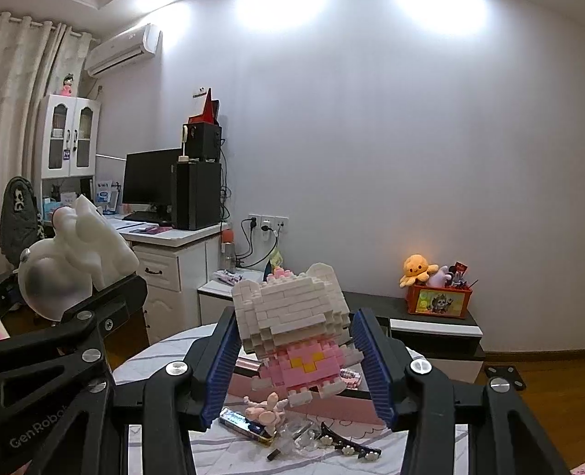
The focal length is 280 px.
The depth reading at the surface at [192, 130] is 1.38 metres.
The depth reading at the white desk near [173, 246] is 1.23 metres.
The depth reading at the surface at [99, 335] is 0.08 metres.
